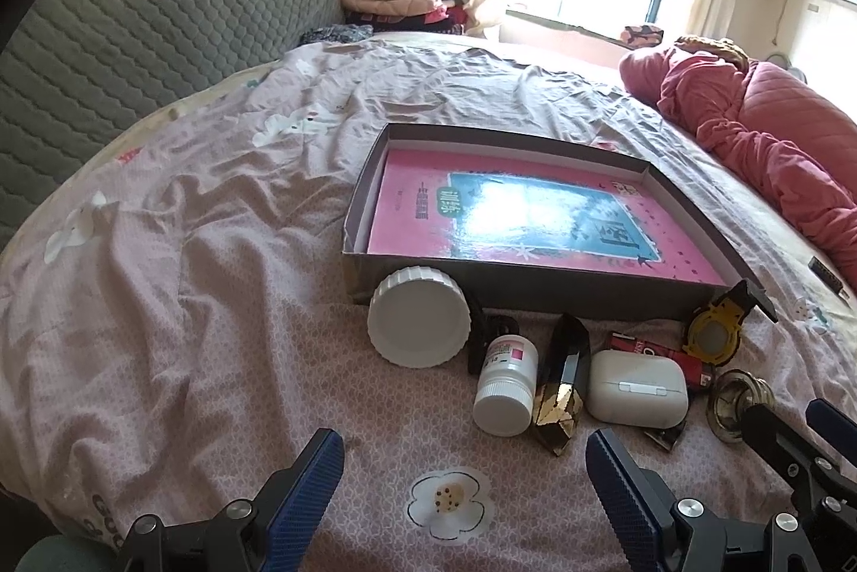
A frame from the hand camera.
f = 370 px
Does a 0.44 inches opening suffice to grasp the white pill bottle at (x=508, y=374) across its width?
No.

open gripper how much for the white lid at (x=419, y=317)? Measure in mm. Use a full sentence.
The white lid at (x=419, y=317) is roughly 48 millimetres across.

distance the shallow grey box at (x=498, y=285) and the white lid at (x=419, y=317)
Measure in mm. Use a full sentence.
In the real scene, the shallow grey box at (x=498, y=285) and the white lid at (x=419, y=317) are separated by 47 millimetres, point to point.

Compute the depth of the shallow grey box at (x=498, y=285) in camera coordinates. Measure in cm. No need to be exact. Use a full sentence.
The shallow grey box at (x=498, y=285) appears at a camera distance of 19 centimetres.

